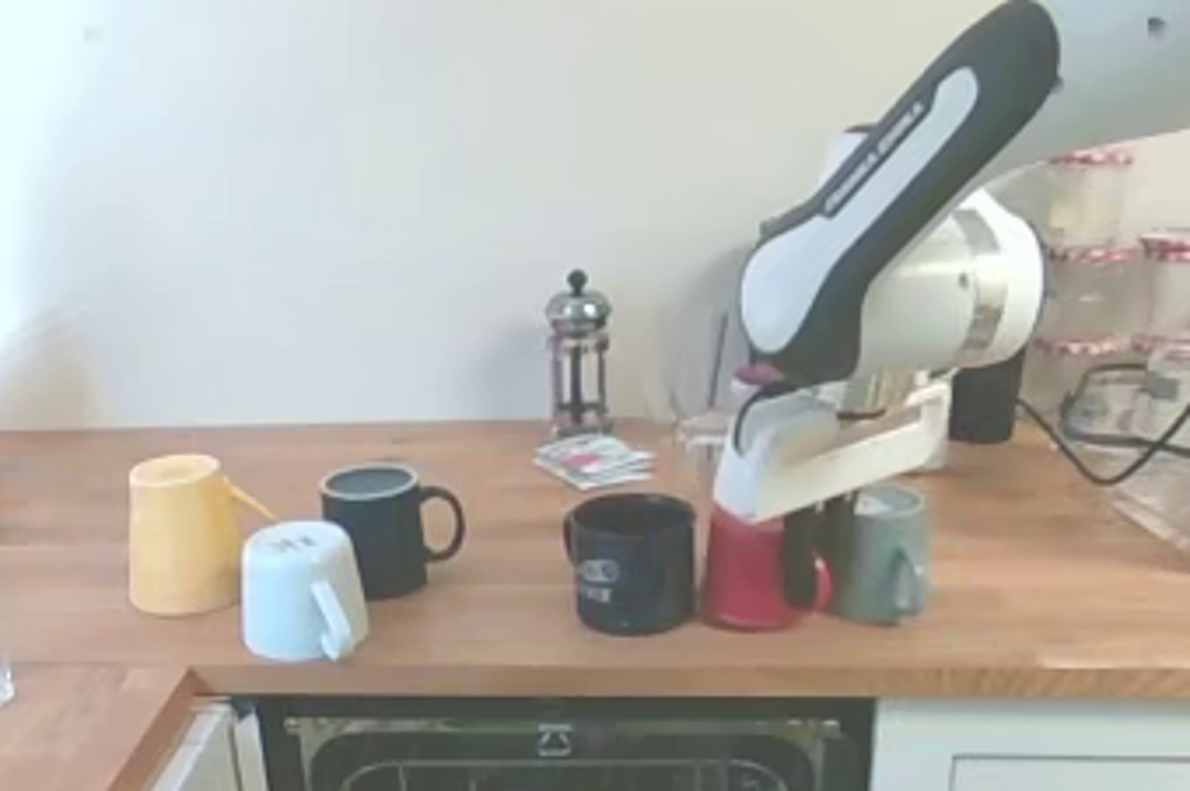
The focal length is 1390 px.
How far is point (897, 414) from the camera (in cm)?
98.5
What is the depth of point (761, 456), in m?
0.915
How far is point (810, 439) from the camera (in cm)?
94.0
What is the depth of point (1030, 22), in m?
0.636
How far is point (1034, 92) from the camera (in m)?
0.637
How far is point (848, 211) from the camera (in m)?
0.740
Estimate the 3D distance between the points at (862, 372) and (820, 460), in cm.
15.0
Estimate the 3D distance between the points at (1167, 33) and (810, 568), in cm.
47.3
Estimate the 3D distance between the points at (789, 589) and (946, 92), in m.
0.443
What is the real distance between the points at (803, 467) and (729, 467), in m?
0.053
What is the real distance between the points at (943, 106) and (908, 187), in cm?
4.1
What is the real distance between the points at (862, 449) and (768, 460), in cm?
9.9
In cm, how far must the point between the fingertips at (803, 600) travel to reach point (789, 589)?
1.5
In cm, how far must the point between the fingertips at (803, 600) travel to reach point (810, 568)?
4.1
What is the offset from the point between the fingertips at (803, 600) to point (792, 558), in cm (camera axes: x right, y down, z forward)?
-1.4, -3.1, -2.4
